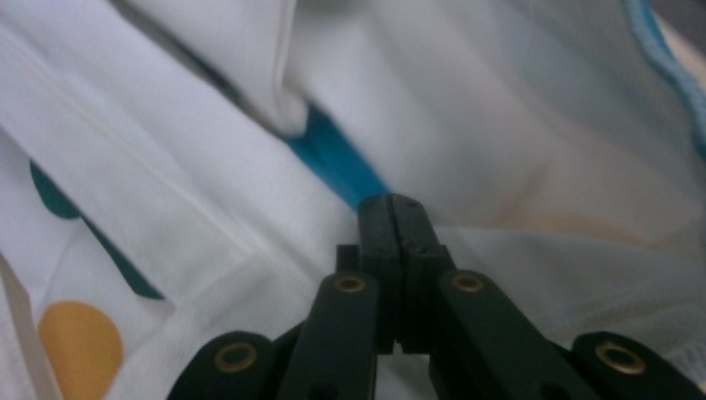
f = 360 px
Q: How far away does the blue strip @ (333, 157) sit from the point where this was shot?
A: 174 mm
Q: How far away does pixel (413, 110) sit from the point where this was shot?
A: 173 mm
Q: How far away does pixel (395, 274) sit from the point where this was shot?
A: 80 mm
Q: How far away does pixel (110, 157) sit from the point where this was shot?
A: 166 mm
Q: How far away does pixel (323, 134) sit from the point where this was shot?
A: 176 mm
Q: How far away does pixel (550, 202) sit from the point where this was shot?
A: 172 mm
